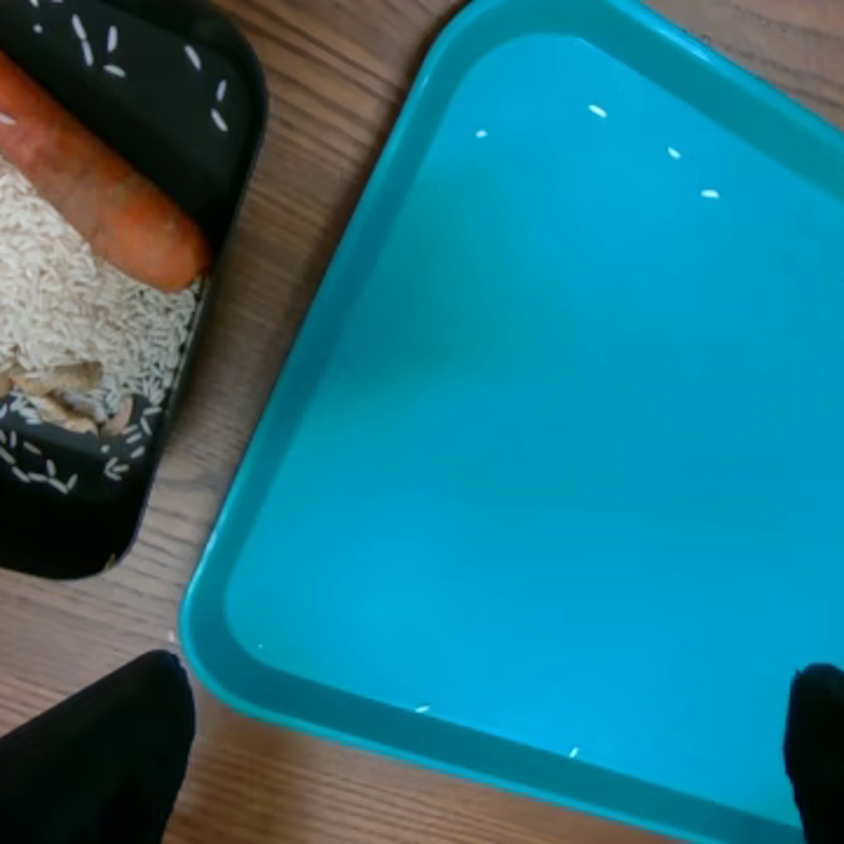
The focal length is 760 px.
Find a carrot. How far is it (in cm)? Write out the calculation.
Position in the image: (132, 223)
Opposite edges: (7, 161), (60, 108)
Size in the image = sqrt((60 - 7)^2 + (161 - 108)^2) = 75 px
True size: about 2.2 cm
Distance = focal length * true size / size in the image = 760 * 2.2 / 75 = 22.3 cm
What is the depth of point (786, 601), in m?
0.35
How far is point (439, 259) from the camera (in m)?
0.27
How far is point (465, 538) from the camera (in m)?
0.32
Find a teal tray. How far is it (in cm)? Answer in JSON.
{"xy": [706, 432], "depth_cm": 31.5}
